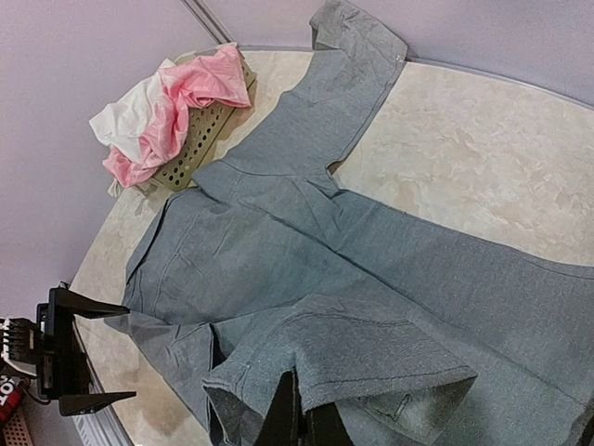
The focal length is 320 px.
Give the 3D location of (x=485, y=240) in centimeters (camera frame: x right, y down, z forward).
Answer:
(18.0, 1.8, 26.8)

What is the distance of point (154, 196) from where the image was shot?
21.80 inches

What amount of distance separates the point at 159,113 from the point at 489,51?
476mm

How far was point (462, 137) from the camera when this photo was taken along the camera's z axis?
1.062 feet

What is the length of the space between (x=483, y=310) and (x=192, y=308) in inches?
13.24

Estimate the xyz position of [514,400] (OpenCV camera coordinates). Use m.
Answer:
(0.184, 0.151, 0.196)

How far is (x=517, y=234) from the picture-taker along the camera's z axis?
255mm

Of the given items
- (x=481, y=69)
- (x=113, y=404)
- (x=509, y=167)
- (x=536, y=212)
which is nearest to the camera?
(x=536, y=212)

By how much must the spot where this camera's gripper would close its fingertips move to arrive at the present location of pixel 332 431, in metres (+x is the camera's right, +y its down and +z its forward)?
(0.007, -0.004, -0.030)

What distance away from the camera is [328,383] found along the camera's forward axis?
0.256 feet

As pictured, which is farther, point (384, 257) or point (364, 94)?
point (364, 94)

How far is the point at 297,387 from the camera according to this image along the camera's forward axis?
0.08m

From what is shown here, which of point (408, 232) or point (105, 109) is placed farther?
point (105, 109)

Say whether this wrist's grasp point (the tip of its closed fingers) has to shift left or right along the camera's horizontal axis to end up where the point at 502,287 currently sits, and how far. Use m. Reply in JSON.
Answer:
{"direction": "right", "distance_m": 0.185}

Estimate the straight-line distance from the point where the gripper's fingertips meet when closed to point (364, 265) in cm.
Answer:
23.2

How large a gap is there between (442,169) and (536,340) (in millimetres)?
202

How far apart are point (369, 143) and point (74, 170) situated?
23.79 inches

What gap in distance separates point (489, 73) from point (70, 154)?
773 mm

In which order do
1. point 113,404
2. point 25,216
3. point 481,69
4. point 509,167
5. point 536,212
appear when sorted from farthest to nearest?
point 25,216 → point 113,404 → point 481,69 → point 509,167 → point 536,212

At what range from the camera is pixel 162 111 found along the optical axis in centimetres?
42.1

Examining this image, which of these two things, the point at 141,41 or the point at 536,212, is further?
the point at 141,41

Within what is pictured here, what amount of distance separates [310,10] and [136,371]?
64.5cm

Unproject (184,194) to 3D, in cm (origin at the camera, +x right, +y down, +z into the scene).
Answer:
(-17.4, -4.1, 46.2)

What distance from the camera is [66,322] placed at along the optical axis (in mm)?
269

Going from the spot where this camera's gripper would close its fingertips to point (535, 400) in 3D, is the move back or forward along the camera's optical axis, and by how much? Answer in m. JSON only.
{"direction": "forward", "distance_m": 0.093}

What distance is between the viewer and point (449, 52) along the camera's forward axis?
0.37m

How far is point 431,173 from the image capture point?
0.33 m
